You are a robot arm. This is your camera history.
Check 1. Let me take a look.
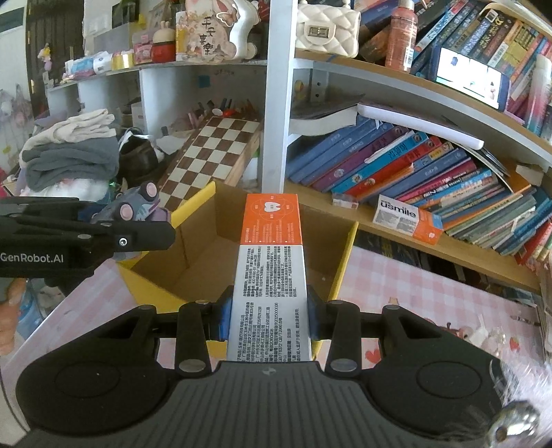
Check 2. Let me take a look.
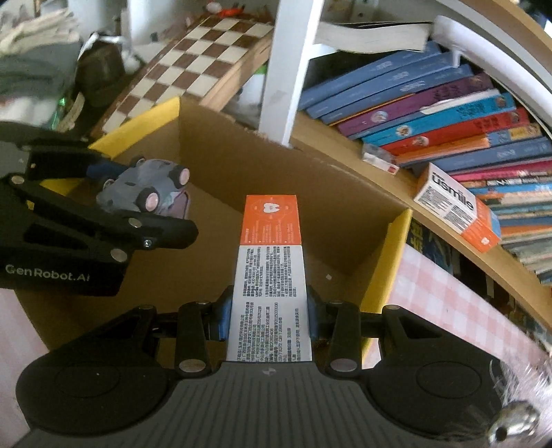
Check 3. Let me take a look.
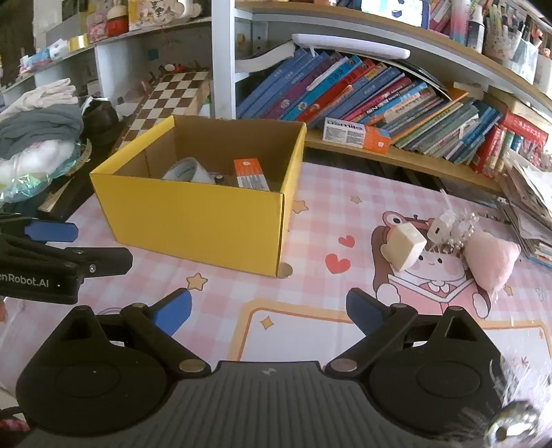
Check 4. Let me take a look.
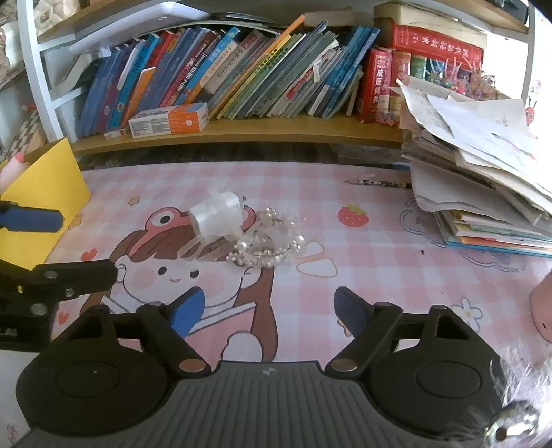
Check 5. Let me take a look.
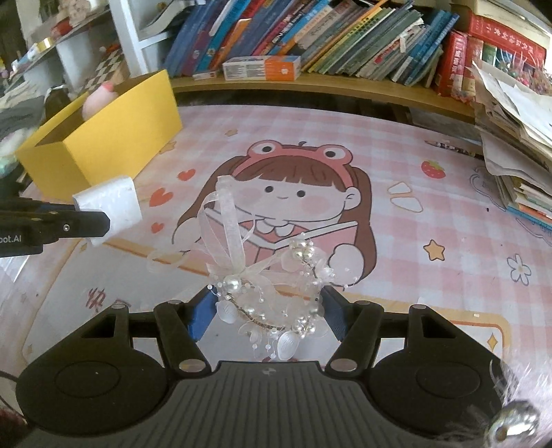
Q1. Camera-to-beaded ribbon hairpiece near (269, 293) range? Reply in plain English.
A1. I'd say 13.4 cm.

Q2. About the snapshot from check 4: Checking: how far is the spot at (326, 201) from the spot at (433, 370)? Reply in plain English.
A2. Around 28.5 cm.

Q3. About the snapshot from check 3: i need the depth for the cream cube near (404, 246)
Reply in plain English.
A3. 29.5 cm.

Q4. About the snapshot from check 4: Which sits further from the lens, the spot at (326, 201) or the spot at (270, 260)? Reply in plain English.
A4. It would be the spot at (326, 201).

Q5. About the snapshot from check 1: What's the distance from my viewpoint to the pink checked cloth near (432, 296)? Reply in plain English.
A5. Roughly 38.6 cm.

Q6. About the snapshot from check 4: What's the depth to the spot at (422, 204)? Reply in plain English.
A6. 24.7 cm.

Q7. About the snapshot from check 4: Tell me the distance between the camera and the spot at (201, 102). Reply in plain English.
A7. That's 43.3 cm.

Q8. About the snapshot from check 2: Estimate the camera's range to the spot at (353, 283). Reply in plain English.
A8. Approximately 21.6 cm.

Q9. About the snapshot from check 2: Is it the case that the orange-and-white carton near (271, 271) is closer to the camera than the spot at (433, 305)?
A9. Yep

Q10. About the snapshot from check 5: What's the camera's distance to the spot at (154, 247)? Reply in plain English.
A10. Its depth is about 25.7 cm.

